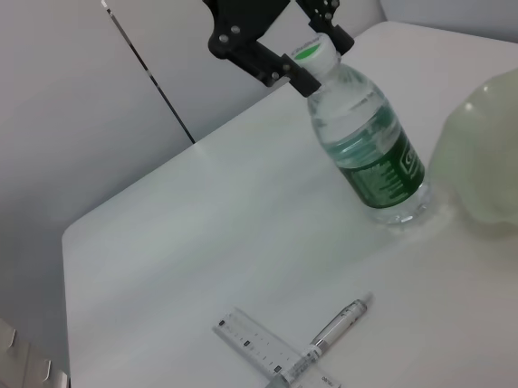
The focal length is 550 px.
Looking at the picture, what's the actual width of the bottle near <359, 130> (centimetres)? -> 6 centimetres
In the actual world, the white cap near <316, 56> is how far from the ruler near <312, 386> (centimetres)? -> 23 centimetres
